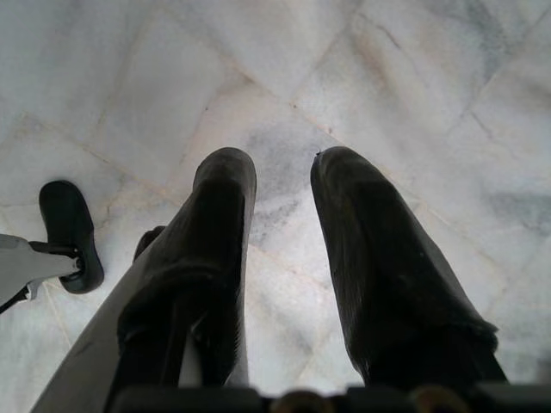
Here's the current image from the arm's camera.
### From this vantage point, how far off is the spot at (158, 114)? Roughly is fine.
Roughly 593 mm.

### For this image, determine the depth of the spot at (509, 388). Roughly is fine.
Roughly 61 mm.

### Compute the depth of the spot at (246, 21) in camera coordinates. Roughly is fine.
I'd estimate 597 mm.

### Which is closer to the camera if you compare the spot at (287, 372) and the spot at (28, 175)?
It's the spot at (28, 175).

